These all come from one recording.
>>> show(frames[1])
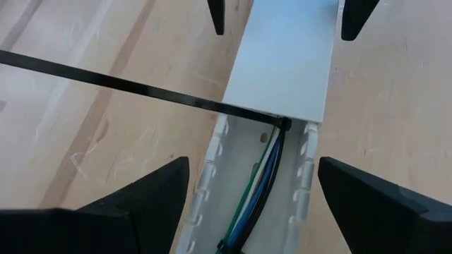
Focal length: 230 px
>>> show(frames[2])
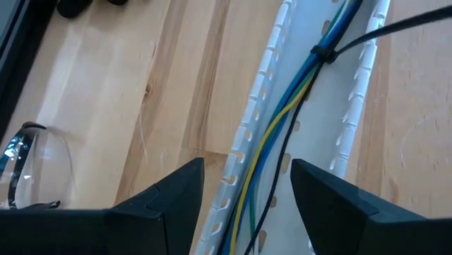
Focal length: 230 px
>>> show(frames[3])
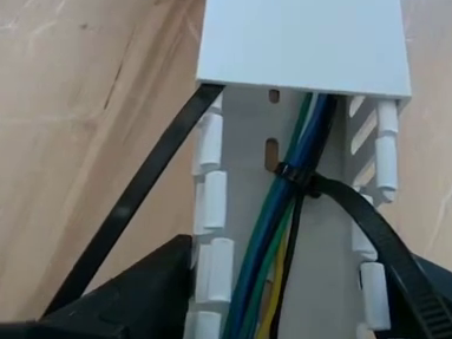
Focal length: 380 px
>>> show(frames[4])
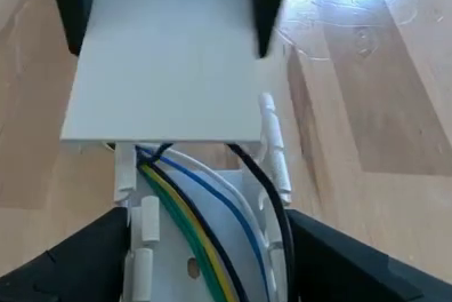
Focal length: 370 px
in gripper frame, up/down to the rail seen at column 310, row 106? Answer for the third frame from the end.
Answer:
1.6 cm up
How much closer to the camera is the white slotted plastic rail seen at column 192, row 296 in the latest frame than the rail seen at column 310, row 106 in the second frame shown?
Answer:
3.5 cm
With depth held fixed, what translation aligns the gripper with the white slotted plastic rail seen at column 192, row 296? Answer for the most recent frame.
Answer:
0.3 cm to the left, 2.7 cm down
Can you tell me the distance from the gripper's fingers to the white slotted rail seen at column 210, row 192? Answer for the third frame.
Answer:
approx. 3.1 cm
